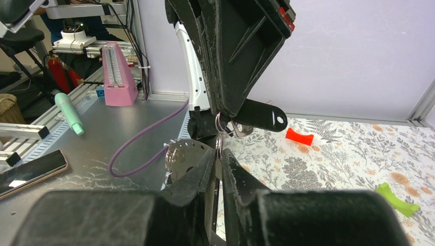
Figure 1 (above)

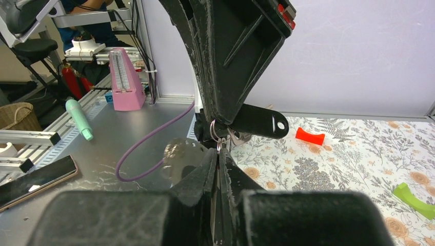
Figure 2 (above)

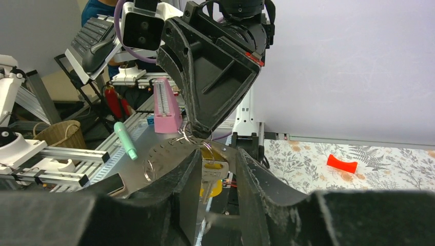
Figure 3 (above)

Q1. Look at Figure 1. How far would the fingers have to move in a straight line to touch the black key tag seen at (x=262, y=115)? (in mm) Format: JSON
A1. {"value_mm": 44}

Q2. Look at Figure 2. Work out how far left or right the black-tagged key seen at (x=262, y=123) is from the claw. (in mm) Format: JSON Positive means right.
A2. {"right_mm": 31}

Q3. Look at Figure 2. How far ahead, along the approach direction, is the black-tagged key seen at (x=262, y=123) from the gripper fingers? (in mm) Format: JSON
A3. {"value_mm": 20}

